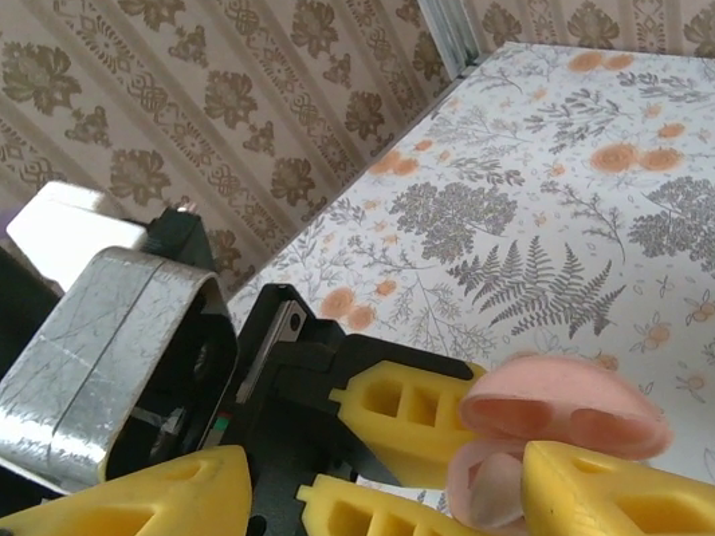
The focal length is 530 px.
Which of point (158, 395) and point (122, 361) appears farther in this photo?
point (158, 395)

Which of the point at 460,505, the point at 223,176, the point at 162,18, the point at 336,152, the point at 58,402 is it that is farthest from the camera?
the point at 336,152

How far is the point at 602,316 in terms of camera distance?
0.391 m

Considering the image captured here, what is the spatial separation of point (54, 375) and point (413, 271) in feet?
1.460

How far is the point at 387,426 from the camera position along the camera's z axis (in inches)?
5.44

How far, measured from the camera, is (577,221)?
0.461 metres

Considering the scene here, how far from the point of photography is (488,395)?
120mm

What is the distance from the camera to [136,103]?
0.585 metres

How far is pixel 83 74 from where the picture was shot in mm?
548

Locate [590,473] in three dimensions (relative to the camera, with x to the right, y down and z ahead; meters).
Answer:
(0.035, 0.031, 0.076)

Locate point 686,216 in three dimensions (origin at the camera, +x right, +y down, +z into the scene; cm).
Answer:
(26.6, -4.2, 40.9)

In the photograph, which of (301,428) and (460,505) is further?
(301,428)

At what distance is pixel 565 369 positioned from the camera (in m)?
0.119

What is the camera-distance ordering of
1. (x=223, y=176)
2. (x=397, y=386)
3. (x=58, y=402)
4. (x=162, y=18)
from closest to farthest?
(x=58, y=402), (x=397, y=386), (x=162, y=18), (x=223, y=176)

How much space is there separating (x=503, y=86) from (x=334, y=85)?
0.223 meters

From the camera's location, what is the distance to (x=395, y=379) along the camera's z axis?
5.67 inches

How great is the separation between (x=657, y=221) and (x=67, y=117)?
22.75 inches

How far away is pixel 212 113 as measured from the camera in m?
0.633

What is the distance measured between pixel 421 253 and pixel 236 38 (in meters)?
0.339

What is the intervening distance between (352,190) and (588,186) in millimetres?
291

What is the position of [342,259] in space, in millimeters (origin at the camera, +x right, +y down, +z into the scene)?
(-16, -10, 589)

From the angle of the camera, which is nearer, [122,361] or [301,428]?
[122,361]

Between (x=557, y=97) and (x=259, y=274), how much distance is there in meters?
0.407
